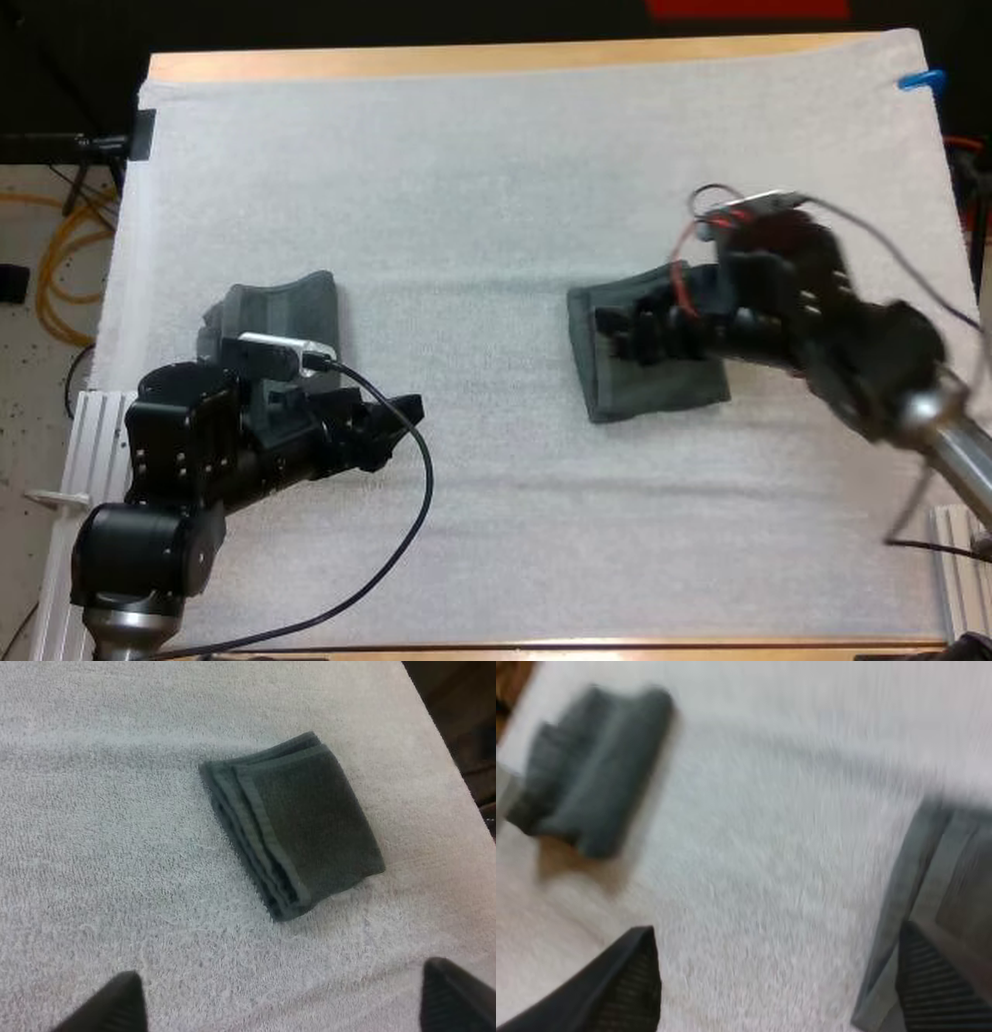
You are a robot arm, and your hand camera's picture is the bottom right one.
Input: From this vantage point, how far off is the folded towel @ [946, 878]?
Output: About 29.9 cm
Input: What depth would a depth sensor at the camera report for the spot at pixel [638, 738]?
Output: About 43.2 cm
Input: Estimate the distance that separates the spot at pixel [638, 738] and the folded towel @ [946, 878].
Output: About 28.8 cm
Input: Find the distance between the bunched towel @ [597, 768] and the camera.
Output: About 43.1 cm
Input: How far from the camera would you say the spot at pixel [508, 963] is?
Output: About 47.3 cm
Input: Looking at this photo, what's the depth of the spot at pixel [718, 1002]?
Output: About 35.5 cm
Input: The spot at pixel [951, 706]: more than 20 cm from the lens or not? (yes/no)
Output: Yes
